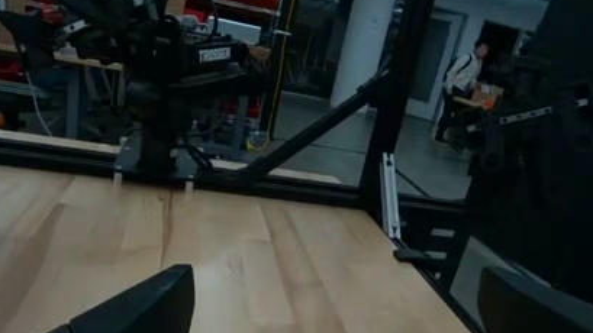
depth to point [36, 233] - 52 centimeters
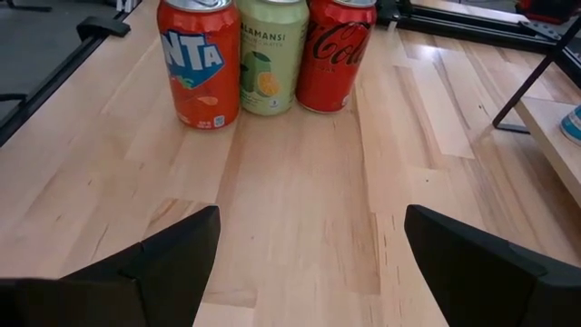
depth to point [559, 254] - 27 centimeters
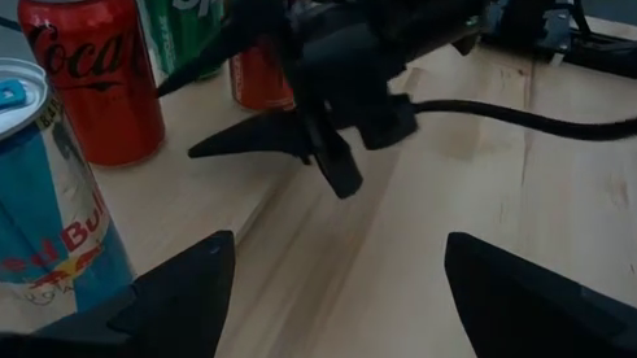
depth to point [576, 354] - 6 centimeters
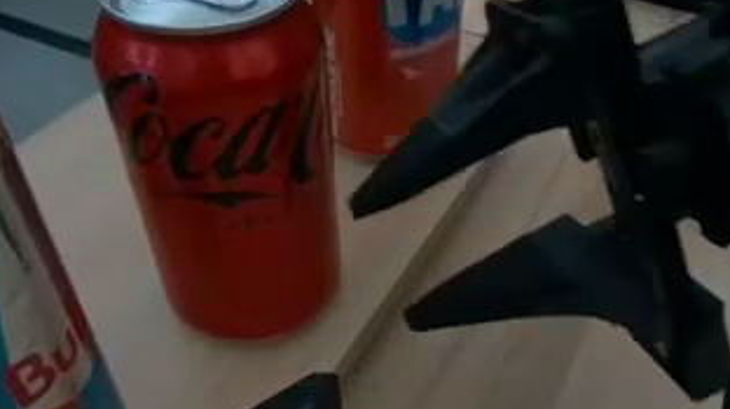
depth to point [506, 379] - 32 centimeters
